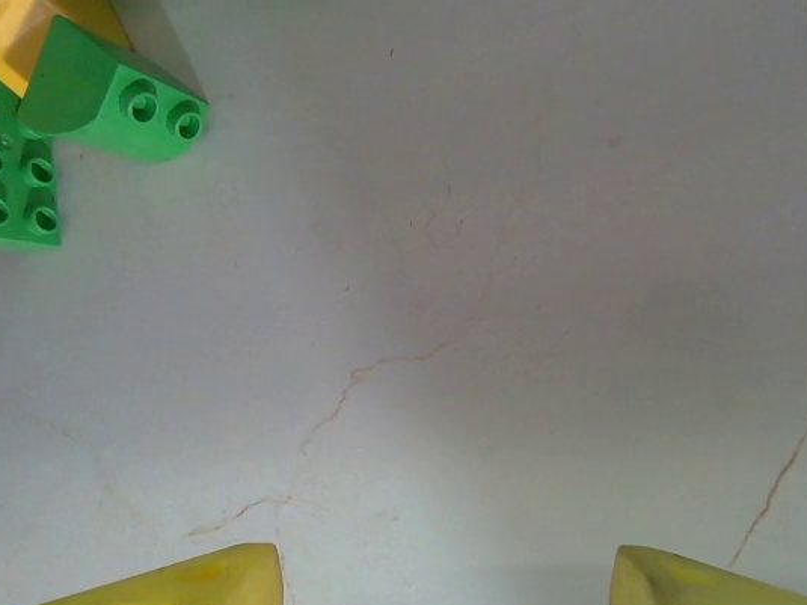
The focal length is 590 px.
EE-frame vertical error the yellow lego at pixel (8,38) = 0.079m up
the green lego at pixel (95,94) lateral side relative to the gripper = Left
the yellow lego at pixel (8,38) depth = 0.169m
forward reach from the jaw tips to the green lego at pixel (95,94) = 0.097m
gripper lateral delta to the yellow lego at pixel (8,38) = 0.127m left
Cam view up-or-down from the gripper's centerline for the green lego at pixel (95,94) = Up
